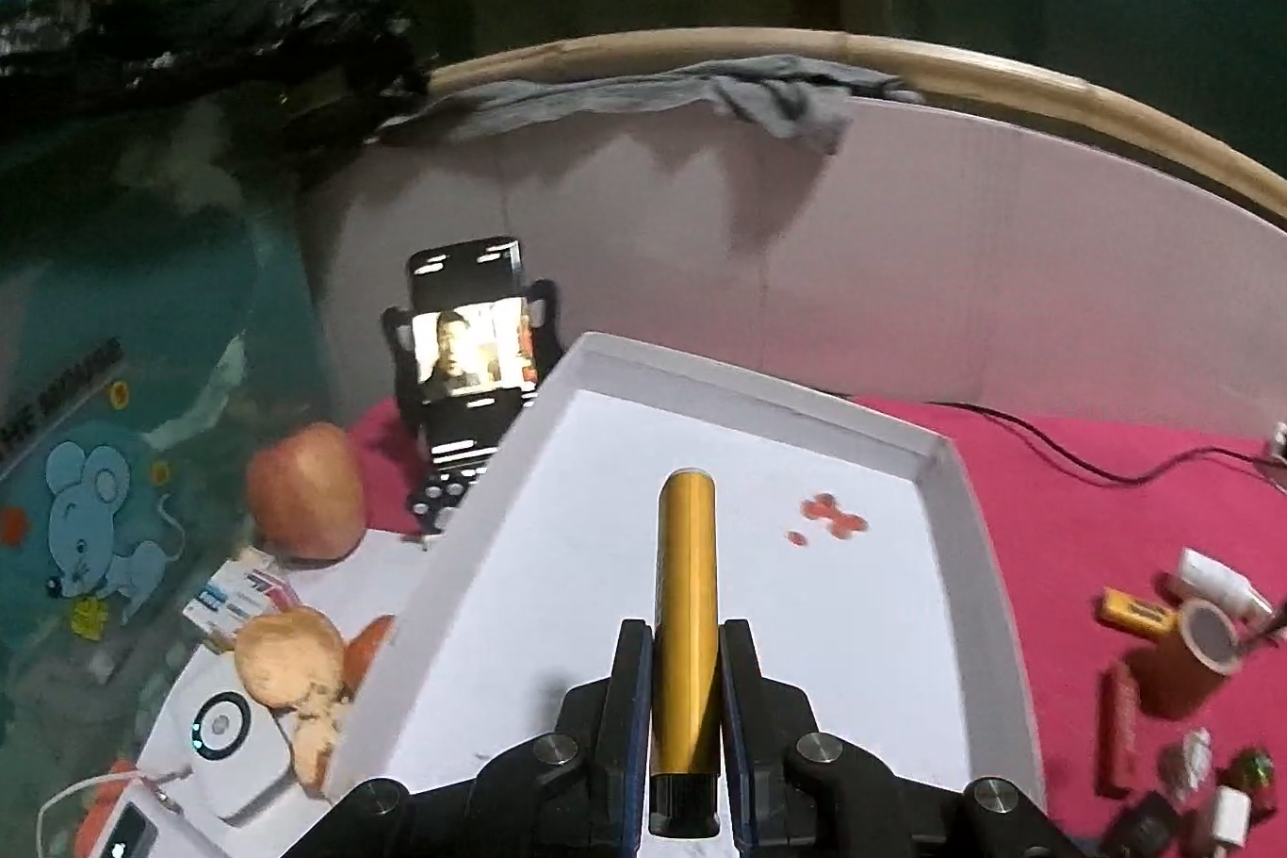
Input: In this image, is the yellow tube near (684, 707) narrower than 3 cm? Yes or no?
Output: Yes.
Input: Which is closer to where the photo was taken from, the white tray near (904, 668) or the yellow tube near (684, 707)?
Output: That would be the yellow tube.
